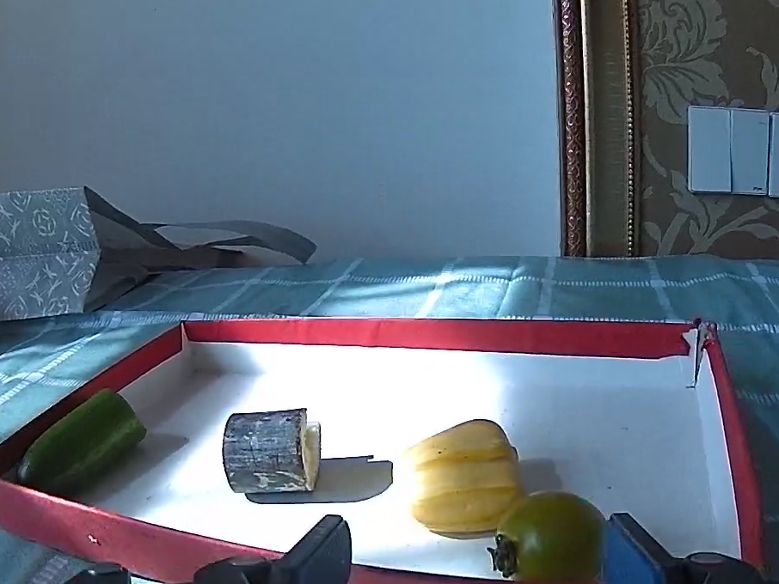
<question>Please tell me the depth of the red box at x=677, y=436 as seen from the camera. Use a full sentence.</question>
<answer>The distance from the camera to the red box at x=677, y=436 comes out to 28.6 cm.</answer>
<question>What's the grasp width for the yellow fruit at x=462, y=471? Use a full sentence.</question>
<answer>The true width of the yellow fruit at x=462, y=471 is 4.1 cm.</answer>
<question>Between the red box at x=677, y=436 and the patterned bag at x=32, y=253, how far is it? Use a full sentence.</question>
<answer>The segment joining the patterned bag at x=32, y=253 and the red box at x=677, y=436 has a length of 57.9 cm.</answer>
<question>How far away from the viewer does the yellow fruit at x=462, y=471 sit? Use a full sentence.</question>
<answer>The camera is separated from the yellow fruit at x=462, y=471 by 23.6 cm.</answer>
